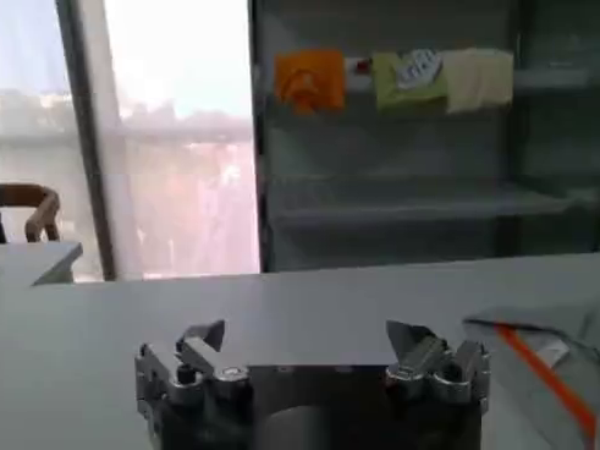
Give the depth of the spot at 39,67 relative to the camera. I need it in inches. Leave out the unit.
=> 61.5
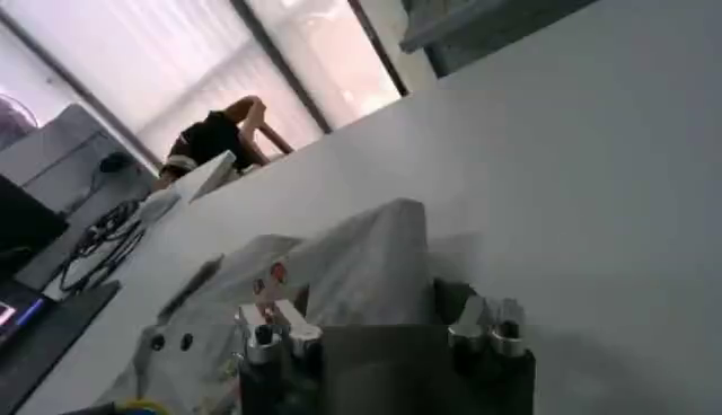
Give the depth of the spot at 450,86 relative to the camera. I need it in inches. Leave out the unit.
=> 17.0
